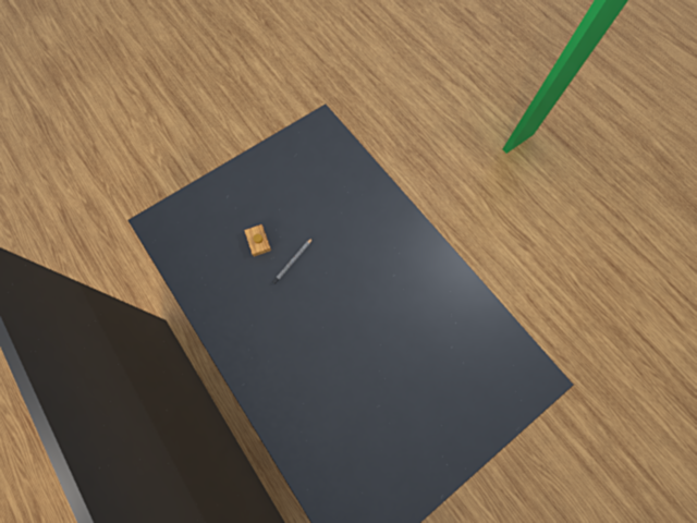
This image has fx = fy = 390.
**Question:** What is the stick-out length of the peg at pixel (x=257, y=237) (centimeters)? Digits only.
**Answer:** 1.1

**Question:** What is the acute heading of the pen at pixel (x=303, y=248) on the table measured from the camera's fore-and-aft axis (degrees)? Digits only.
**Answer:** 37

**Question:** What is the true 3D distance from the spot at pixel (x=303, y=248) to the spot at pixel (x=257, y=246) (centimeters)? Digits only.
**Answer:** 11.3

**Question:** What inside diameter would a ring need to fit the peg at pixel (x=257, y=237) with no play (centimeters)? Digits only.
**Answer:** 2.2

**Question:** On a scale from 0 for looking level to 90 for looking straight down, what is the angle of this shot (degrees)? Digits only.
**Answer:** 71

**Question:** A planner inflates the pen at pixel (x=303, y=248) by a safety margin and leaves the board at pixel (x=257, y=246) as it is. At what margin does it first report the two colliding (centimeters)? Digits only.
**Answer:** 5.8

